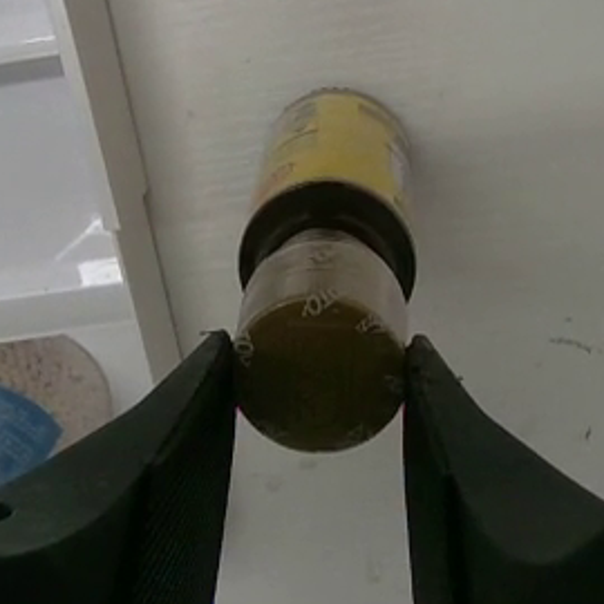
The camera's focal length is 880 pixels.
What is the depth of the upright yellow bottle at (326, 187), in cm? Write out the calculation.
True span ≈ 3.1 cm
Opposite edges: (259, 181), (406, 195)
Span in pixels = √((406 − 259)² + (195 − 181)²) = 148 px
Depth = focal length × true span / span in pixels = 880 × 3.1 / 148 = 18.4 cm
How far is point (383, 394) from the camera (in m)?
0.139
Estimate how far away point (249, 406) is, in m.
0.138
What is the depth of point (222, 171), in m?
0.278
